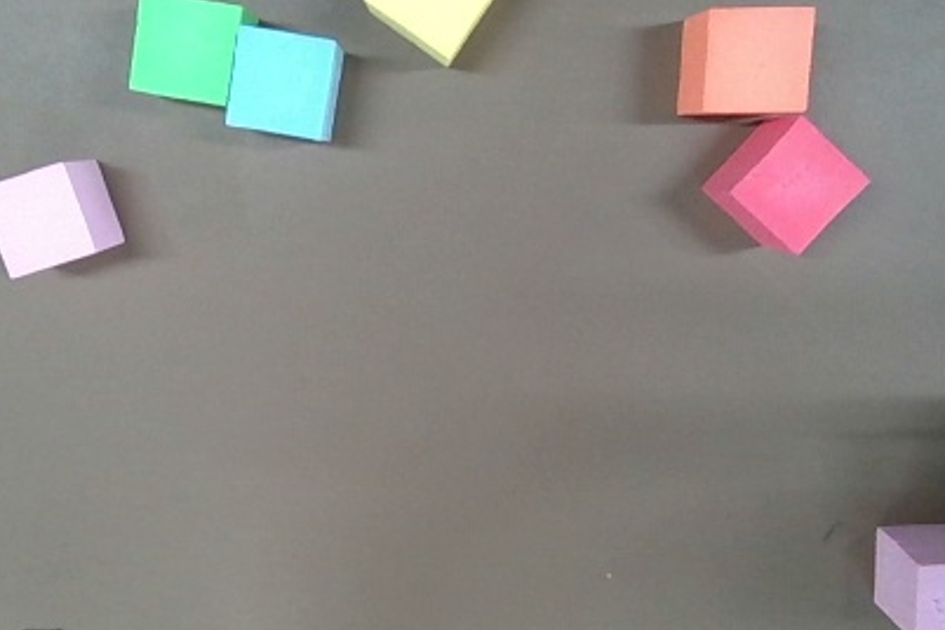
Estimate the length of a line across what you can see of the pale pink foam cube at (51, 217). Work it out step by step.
Actual size ≈ 6.1 cm
Opposite edges: (35, 169), (66, 262)
Apparent size = √((66 − 35)² + (262 − 169)²) = 98 px
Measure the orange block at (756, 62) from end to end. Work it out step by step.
Actual size ≈ 7.3 cm
Opposite edges: (682, 62), (809, 62)
Apparent size = 809 − 682 = 127 px
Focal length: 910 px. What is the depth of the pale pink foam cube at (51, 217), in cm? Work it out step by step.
Depth = focal length × actual size / apparent size = 910 × 6.1 / 98 = 56.6 cm
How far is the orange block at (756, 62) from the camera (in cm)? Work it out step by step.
Depth = focal length × actual size / apparent size = 910 × 7.3 / 127 = 52.3 cm
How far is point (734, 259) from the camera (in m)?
0.620
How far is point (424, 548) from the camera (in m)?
0.674
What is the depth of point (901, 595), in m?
0.625
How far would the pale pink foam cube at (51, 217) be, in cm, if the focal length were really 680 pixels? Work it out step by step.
Depth = focal length × actual size / apparent size = 680 × 6.1 / 98 = 42.3 cm
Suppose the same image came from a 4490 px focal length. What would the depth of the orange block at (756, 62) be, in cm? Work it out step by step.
Depth = focal length × actual size / apparent size = 4490 × 7.3 / 127 = 258.1 cm
